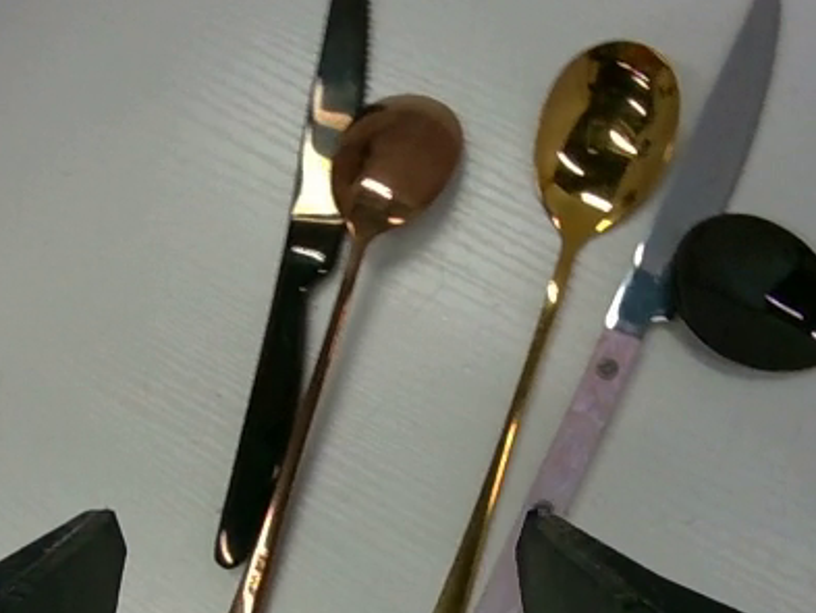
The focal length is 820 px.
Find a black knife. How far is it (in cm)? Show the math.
Pixel: (291, 275)
Edge pixels: (284, 253), (335, 264)
Size in pixels = sqrt((335 - 284)^2 + (264 - 253)^2) = 52 px
Actual size: about 1.7 cm
Distance = focal length * actual size / size in pixels = 820 * 1.7 / 52 = 26.8 cm
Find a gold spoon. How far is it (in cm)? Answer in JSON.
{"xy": [603, 109], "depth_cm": 23.1}
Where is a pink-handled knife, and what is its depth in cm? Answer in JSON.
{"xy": [623, 327], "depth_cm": 24.2}
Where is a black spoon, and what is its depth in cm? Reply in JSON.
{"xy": [758, 291], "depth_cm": 22.3}
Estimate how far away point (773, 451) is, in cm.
23.3
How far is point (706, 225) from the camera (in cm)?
22.5
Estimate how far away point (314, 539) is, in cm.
26.3
